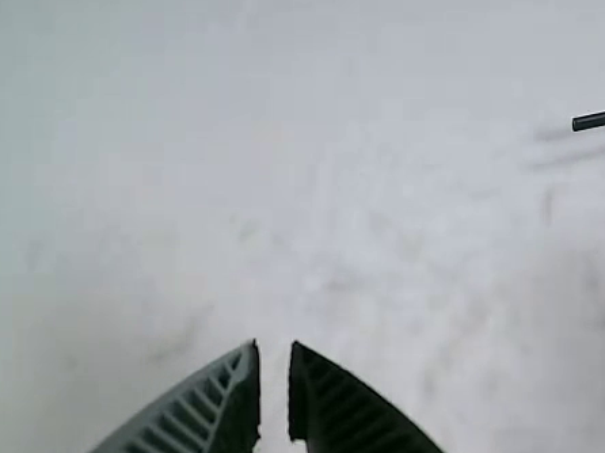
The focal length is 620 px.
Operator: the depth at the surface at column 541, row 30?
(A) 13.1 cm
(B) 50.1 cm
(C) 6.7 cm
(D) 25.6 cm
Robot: (D) 25.6 cm
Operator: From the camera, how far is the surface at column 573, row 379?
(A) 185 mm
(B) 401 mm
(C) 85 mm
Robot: (A) 185 mm
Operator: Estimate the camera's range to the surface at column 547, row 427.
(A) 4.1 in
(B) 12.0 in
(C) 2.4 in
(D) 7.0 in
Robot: (D) 7.0 in
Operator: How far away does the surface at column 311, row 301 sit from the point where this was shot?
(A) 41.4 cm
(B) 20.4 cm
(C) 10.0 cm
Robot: (B) 20.4 cm
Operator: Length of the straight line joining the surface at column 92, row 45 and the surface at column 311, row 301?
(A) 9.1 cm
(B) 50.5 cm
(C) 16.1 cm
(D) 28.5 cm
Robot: (C) 16.1 cm
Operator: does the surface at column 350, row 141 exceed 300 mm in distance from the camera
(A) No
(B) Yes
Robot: (A) No
